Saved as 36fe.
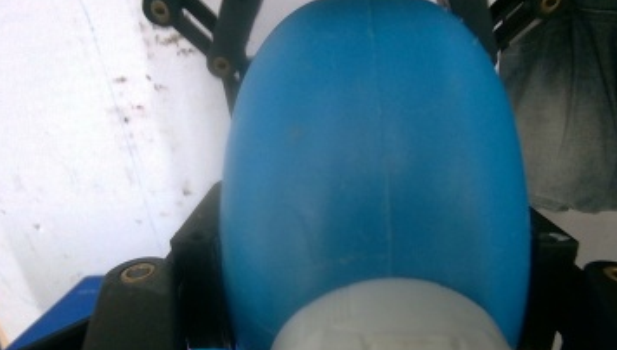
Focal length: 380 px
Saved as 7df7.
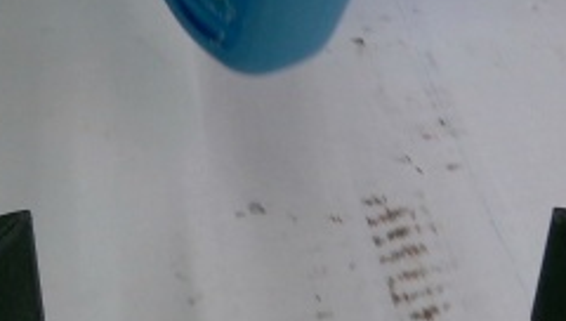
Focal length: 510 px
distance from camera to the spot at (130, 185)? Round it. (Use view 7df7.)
26 cm
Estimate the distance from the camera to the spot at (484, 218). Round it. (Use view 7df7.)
31 cm
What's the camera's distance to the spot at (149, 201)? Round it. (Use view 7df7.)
26 cm
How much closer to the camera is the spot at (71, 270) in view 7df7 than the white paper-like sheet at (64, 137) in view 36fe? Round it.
9 cm
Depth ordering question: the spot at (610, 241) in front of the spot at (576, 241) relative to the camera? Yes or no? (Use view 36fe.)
no
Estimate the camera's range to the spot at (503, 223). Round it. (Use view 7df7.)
31 cm
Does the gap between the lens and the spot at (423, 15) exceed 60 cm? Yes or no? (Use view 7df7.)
no
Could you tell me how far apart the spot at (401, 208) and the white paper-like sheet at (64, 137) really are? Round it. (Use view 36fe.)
34 cm
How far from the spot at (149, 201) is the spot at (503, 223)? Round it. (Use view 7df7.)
20 cm
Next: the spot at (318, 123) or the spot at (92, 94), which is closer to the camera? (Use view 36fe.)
the spot at (318, 123)
